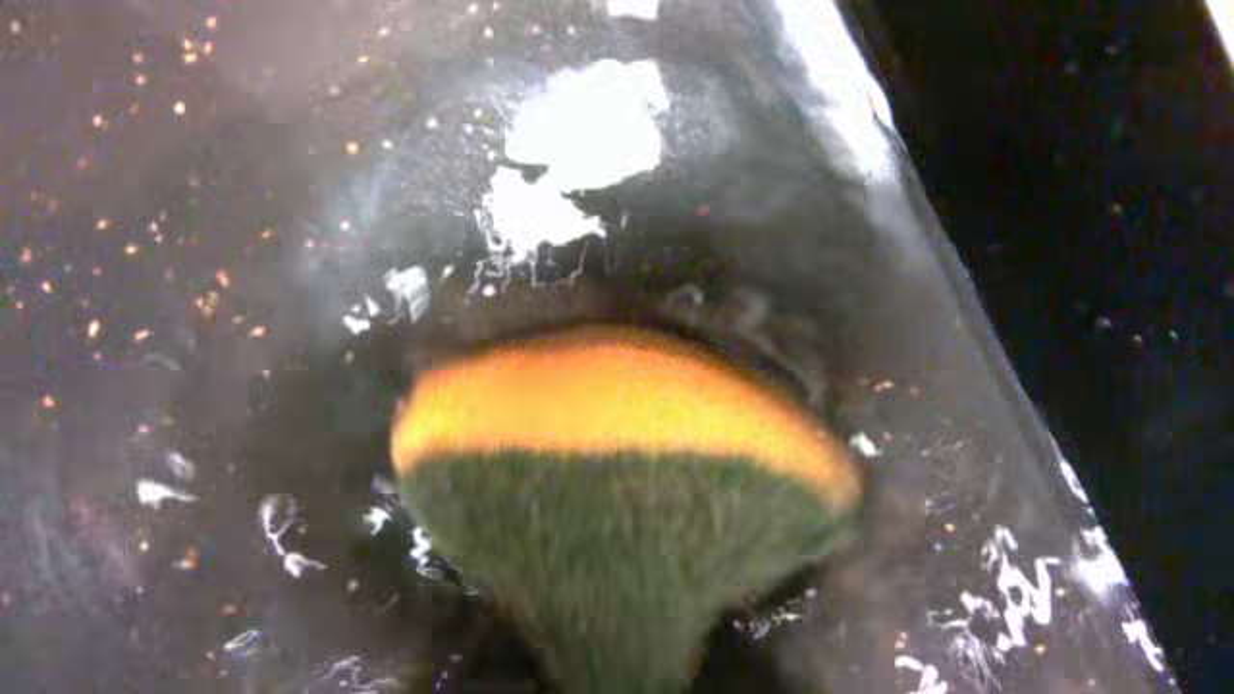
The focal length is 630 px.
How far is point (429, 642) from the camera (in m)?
0.094
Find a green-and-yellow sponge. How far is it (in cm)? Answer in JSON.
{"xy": [627, 482], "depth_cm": 7.2}
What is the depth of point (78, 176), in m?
0.090
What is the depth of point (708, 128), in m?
0.086
